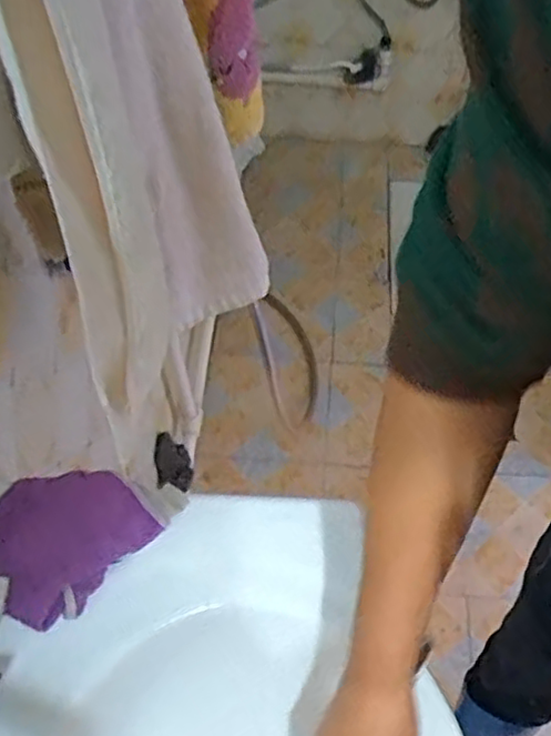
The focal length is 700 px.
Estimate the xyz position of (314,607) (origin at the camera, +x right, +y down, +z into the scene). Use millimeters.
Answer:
(34, 205, 562)

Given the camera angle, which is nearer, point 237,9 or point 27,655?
point 27,655

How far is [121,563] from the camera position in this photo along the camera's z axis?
0.572 metres

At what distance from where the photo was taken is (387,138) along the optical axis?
2332 mm

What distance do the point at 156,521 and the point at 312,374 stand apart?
1121mm

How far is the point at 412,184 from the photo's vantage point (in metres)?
2.186

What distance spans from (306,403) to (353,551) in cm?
106.0

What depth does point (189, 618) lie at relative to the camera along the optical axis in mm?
558

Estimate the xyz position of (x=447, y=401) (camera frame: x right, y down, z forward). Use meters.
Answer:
(0.101, 0.022, 0.397)

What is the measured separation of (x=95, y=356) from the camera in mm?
469

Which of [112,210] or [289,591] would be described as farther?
[289,591]

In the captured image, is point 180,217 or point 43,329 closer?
point 180,217

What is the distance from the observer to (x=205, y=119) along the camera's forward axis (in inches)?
19.34

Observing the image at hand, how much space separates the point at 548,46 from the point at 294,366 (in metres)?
1.429

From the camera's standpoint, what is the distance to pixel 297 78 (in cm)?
220.0

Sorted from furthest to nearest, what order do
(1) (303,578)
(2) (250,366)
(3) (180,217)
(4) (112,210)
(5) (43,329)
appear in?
(2) (250,366) > (5) (43,329) > (1) (303,578) > (3) (180,217) > (4) (112,210)

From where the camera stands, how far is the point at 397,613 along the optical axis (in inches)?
16.03

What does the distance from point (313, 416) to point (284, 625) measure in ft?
3.535

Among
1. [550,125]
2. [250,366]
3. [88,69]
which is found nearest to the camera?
[550,125]

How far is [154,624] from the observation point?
55.0 centimetres

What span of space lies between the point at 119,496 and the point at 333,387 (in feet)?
3.730

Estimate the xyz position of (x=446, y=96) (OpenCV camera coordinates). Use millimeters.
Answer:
(547, -829, 2279)

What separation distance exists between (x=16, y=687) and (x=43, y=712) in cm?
3.2
